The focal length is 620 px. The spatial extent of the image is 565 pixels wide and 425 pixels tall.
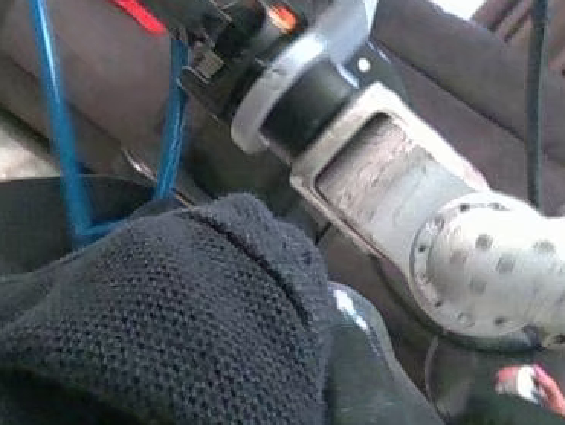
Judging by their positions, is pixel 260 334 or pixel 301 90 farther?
pixel 301 90

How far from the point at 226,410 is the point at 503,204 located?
0.734ft

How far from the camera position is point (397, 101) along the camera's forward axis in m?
0.267

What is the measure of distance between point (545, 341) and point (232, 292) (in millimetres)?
238

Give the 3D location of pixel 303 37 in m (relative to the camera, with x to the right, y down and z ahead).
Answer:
(0.007, -0.069, 0.250)

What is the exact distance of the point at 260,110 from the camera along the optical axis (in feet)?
0.836

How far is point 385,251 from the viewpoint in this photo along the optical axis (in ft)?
0.864

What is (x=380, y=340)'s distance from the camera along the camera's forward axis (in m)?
0.076

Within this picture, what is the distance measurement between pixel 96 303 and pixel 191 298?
0.034 ft

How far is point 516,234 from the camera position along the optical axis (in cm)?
25.1

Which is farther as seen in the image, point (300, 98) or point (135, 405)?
point (300, 98)

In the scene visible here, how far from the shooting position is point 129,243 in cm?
6.7

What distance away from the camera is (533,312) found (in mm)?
257

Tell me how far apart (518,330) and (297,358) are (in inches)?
9.25

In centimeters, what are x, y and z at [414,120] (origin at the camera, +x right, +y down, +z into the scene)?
(5.5, -3.9, 27.3)

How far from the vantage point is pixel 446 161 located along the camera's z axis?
0.260m

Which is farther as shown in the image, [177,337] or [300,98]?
[300,98]

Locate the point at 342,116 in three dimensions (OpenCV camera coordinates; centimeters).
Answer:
(2.3, -3.8, 25.5)

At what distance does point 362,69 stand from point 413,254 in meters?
0.079

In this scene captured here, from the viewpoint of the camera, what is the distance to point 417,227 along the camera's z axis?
0.259 meters

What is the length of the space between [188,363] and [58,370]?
0.52 inches
